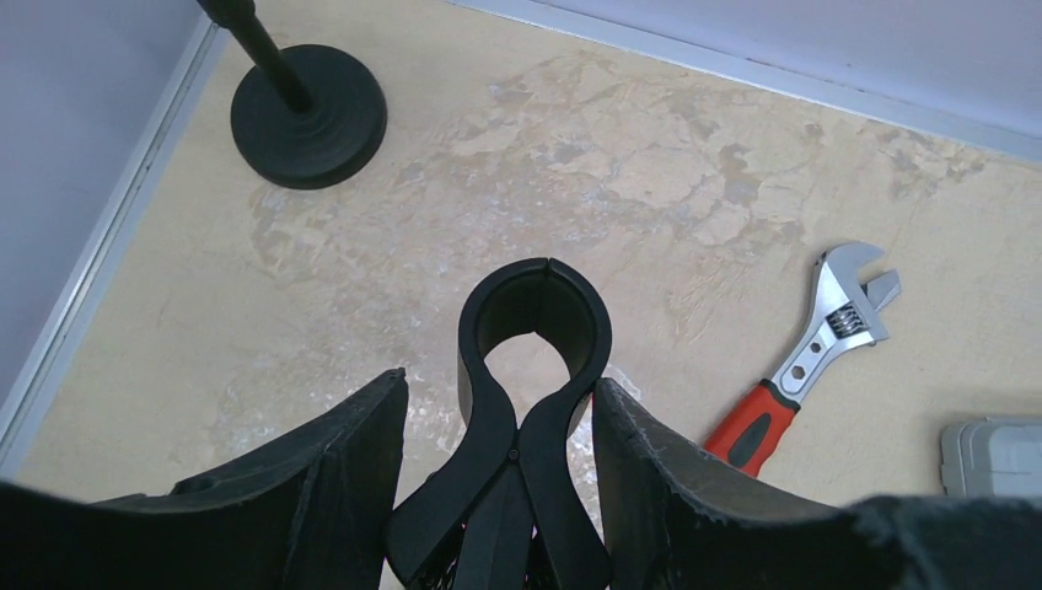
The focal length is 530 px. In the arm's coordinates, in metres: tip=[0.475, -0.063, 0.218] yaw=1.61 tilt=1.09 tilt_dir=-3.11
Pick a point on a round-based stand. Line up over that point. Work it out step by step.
Round-based stand: at (305, 148)
Spot straight below the gripper: (500, 386)
Offset right in the picture ≈ -0.144 m
Offset up in the picture ≈ 0.179 m
Picture right, in the arm's axes = (cos(yaw), sin(yaw)) = (cos(1.61), sin(1.61)) = (-0.039, 0.999)
Picture up, in the arm's axes = (-sin(yaw), cos(yaw)) = (-0.999, -0.039)
Move = offset right * picture right + offset up * picture up = -0.144 * (-0.039, 0.999) + 0.179 * (-0.999, -0.039) = (-0.173, -0.151) m
Target = tip + move = (0.475, -0.063) + (-0.173, -0.151) = (0.302, -0.214) m
Distance to move = sqrt((-0.173)^2 + (-0.151)^2) = 0.230 m
Lined up already (within 0.02 m)? 0.230 >= 0.02, so no
